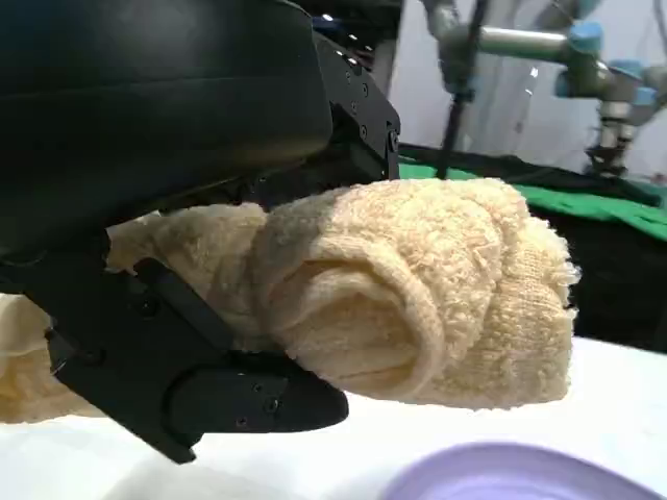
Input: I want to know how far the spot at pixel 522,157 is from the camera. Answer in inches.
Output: The camera is 71.3 in from the spot at pixel 522,157.
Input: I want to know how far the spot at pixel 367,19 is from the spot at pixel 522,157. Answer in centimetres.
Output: approx 124.0 cm
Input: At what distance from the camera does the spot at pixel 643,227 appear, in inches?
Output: That's 26.2 in.
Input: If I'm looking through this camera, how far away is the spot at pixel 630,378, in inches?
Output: I'd estimate 14.8 in.
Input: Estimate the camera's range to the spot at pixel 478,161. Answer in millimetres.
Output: About 1063 mm from the camera.
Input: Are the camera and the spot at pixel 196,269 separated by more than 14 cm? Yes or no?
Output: no
